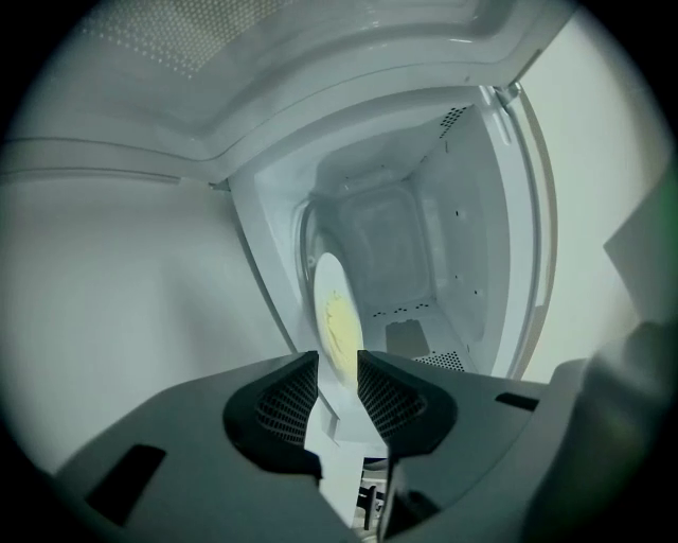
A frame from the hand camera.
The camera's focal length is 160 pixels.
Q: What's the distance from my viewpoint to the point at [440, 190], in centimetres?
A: The depth is 19.3 cm.
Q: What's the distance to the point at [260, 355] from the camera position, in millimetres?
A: About 134 mm from the camera.
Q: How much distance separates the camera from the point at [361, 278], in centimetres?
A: Depth: 35.5 cm.
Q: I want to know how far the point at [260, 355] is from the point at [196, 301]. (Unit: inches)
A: Roughly 3.0 in.
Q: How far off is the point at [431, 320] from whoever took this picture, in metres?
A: It's about 0.279 m away.
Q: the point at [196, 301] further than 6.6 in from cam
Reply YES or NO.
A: NO.
